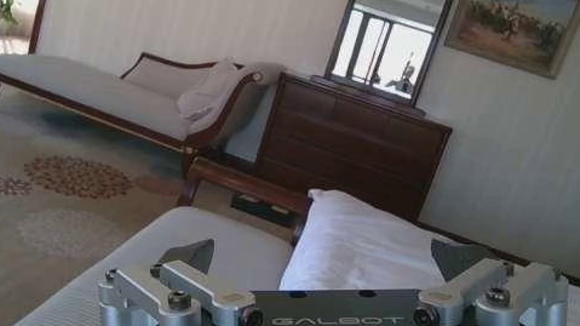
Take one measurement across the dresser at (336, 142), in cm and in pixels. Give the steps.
Real size ≈ 114.9 cm
Opposite edges: (268, 119), (433, 177)
Size in the image = √((433 - 268)² + (177 - 119)²) = 175 px
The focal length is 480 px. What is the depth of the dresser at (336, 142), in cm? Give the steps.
Distance = focal length × real size / size in the image = 480 × 114.9 / 175 = 315.2 cm
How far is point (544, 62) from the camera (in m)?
3.306
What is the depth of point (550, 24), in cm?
326.2
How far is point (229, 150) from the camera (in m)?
3.707
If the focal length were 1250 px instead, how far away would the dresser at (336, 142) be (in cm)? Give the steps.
Distance = focal length × real size / size in the image = 1250 × 114.9 / 175 = 820.7 cm
